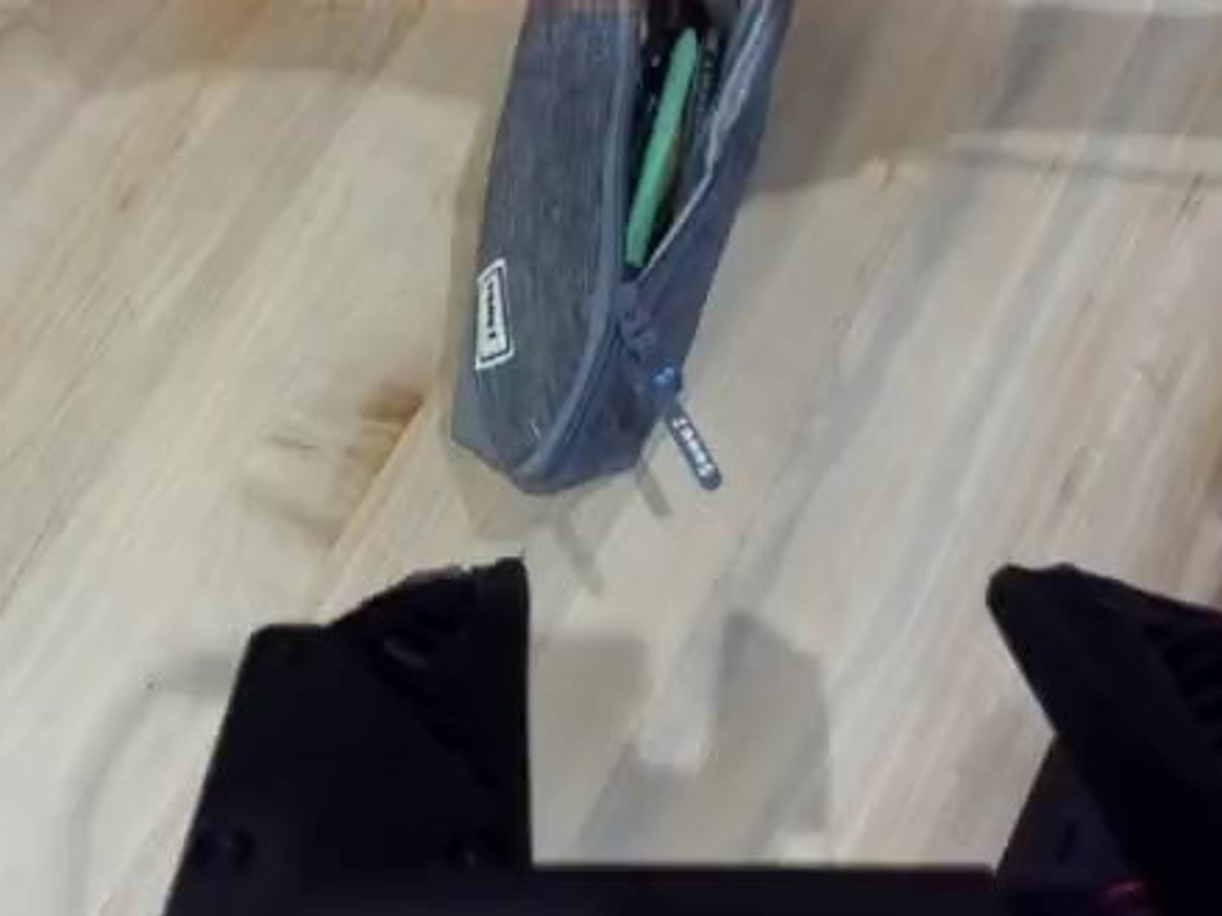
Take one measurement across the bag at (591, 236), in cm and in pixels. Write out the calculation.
True size ≈ 8.7 cm
Opposite edges: (484, 220), (718, 255)
Size in pixels = √((718 - 484)² + (255 - 220)²) = 237 px
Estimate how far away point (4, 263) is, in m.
0.402
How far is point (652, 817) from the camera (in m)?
0.388
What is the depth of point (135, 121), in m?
0.418
